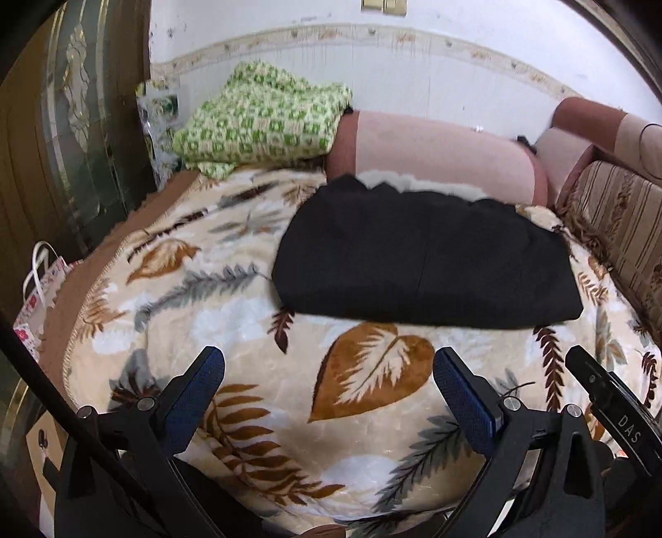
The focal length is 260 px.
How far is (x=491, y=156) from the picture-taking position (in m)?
0.633

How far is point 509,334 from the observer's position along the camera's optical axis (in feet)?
0.938

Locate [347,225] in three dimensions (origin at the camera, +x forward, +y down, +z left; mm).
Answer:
(313, -64, -22)

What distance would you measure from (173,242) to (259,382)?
0.306 meters

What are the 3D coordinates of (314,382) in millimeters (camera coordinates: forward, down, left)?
(239, 106, 16)

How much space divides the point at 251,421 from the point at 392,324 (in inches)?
7.76

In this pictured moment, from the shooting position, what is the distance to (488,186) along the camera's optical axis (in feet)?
2.147

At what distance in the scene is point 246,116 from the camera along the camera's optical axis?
0.590 metres

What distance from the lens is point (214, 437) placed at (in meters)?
0.183

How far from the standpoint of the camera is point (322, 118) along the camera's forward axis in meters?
0.579

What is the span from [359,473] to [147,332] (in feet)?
0.962

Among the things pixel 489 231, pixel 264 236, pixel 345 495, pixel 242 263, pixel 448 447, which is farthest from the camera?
pixel 264 236

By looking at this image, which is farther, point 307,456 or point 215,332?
point 215,332

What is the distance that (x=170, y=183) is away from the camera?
2.123ft

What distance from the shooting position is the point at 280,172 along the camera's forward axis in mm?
686

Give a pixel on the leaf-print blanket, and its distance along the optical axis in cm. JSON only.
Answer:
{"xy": [372, 397], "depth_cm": 22.6}

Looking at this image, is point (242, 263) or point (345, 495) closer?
point (345, 495)

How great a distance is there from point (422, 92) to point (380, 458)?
1.077 m

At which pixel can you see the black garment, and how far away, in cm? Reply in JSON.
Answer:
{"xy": [426, 265], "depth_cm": 27.3}
